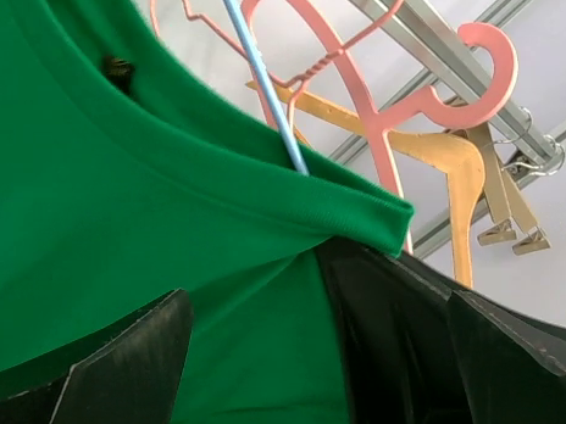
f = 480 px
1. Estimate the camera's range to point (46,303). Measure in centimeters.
19.9 cm
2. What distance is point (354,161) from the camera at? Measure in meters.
1.018 m
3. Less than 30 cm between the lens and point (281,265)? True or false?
true
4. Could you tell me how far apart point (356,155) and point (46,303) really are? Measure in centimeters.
86.5 cm
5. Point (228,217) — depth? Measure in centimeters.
17.5 cm
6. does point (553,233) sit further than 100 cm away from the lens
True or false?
false
